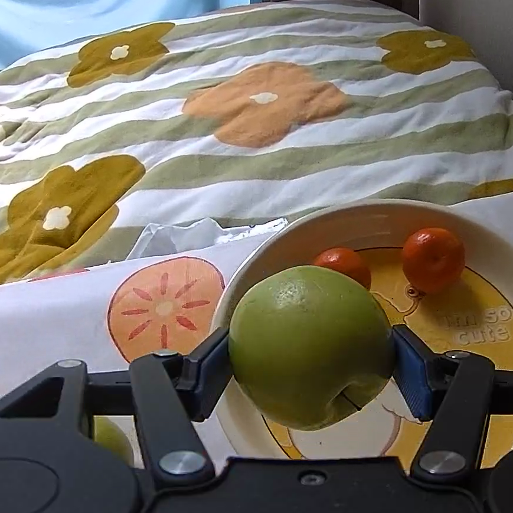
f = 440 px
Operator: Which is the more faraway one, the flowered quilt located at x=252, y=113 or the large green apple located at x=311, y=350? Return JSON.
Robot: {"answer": "flowered quilt"}
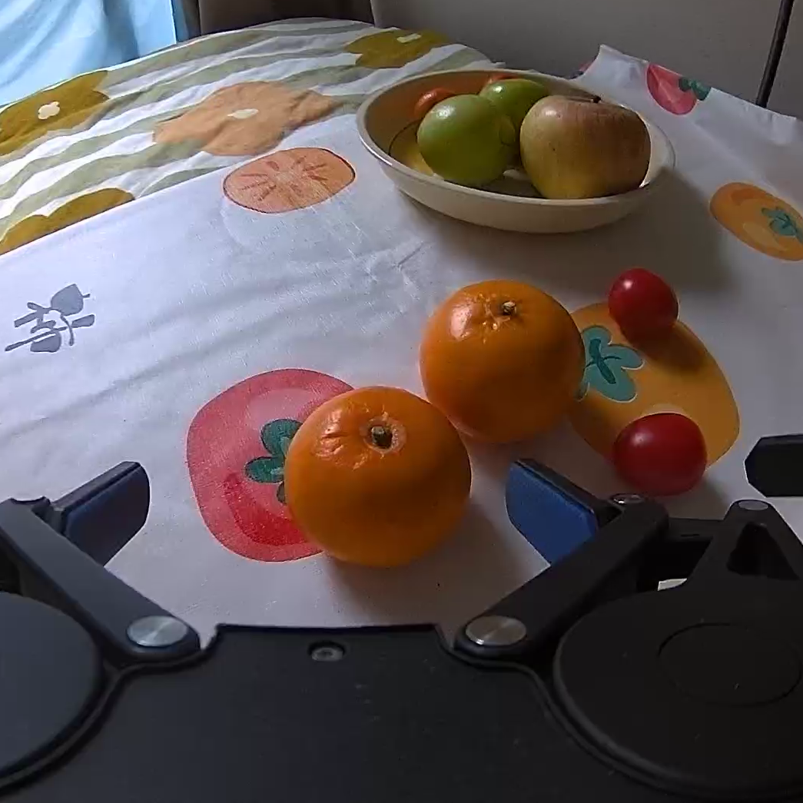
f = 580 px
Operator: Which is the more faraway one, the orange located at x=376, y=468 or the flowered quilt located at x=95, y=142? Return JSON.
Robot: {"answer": "flowered quilt"}
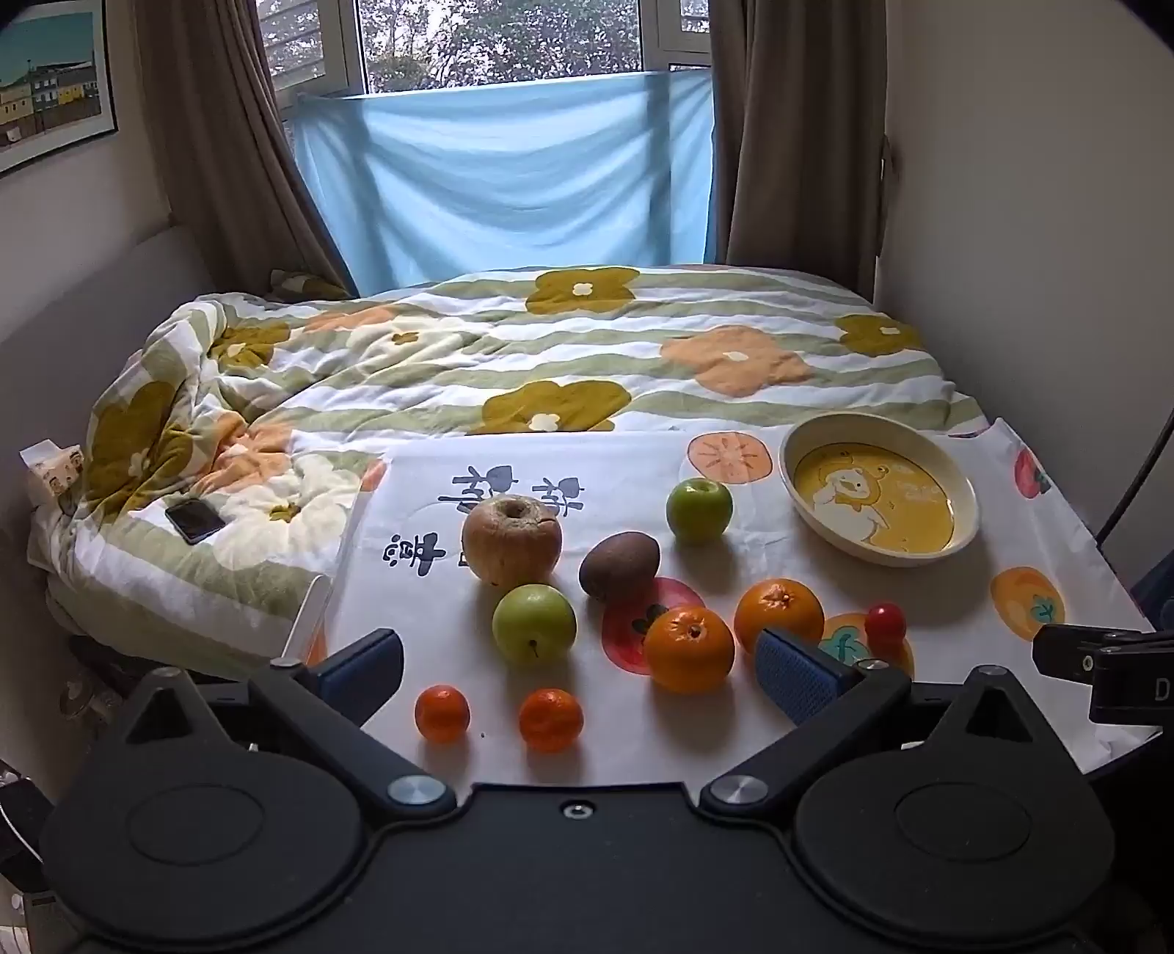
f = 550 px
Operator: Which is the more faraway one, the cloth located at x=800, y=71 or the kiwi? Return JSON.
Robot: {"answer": "cloth"}
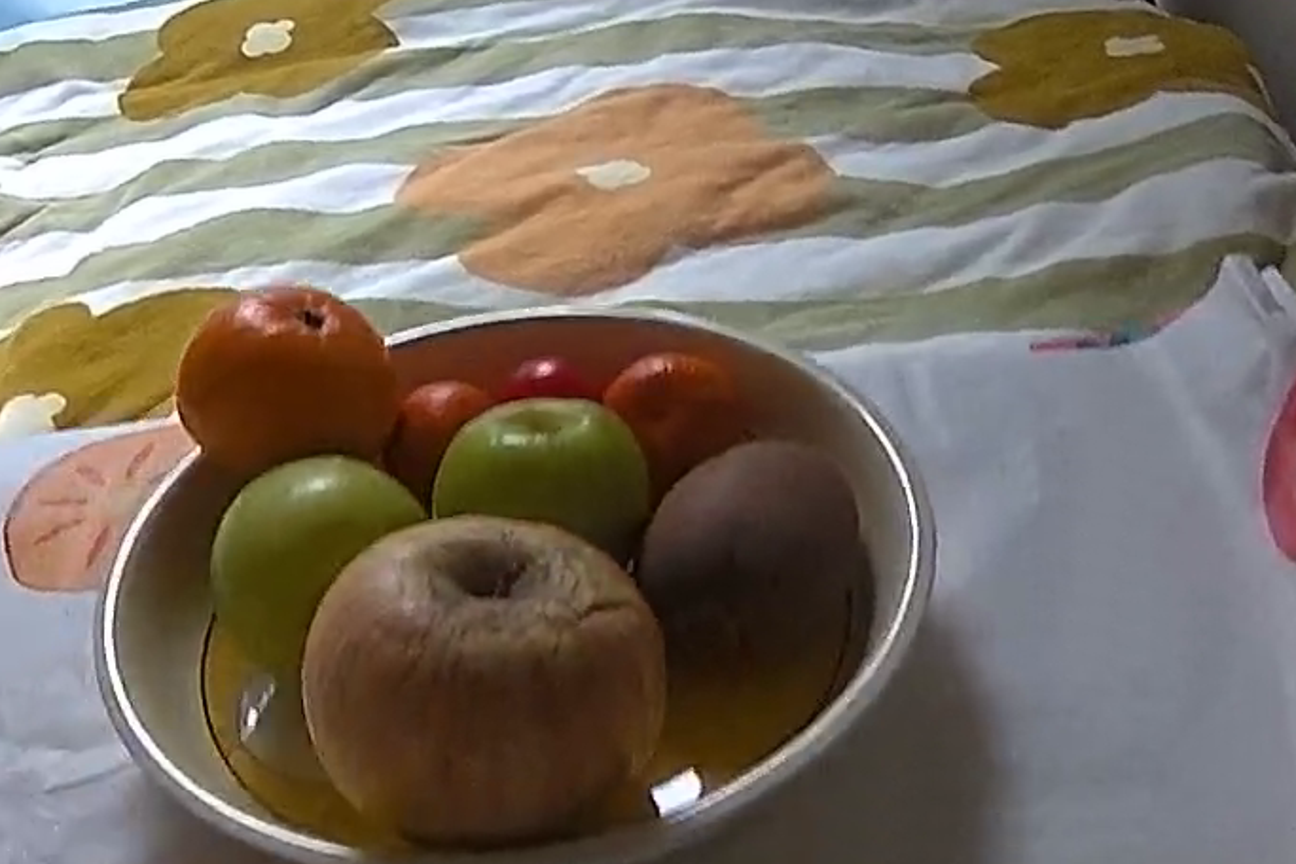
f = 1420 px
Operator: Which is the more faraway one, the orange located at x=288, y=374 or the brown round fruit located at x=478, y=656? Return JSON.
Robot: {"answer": "orange"}
